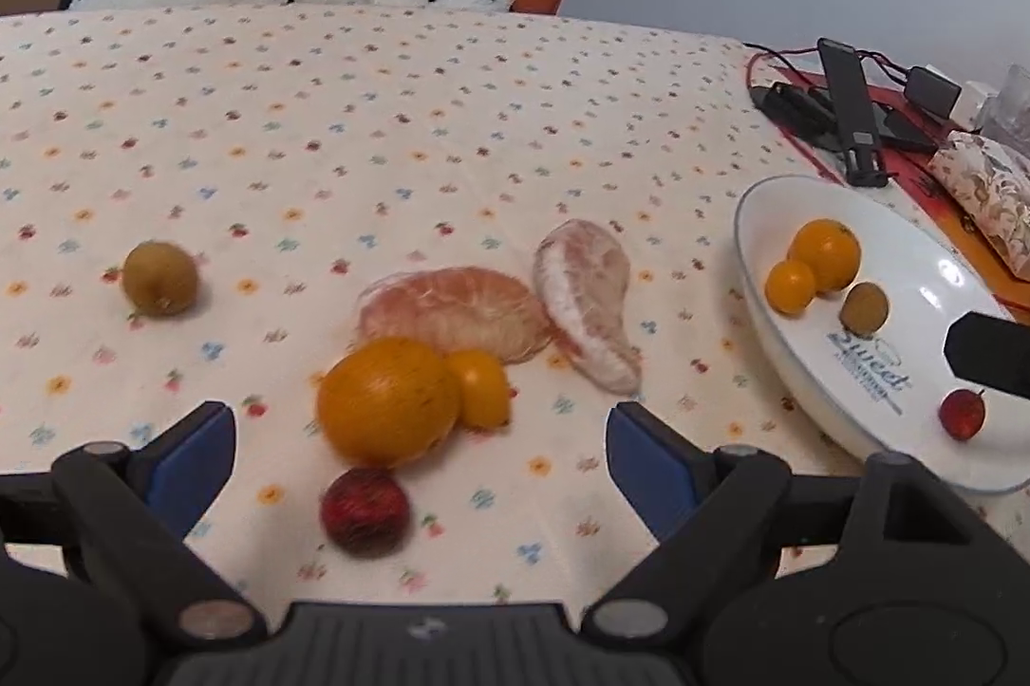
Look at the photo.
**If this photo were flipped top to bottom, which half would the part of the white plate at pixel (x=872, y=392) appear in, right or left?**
Right.

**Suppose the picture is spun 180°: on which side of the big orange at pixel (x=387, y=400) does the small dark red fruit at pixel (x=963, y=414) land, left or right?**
Left.

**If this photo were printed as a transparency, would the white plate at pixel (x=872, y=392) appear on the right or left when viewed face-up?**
Right.

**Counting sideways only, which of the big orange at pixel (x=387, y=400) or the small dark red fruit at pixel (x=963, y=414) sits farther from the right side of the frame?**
The big orange.

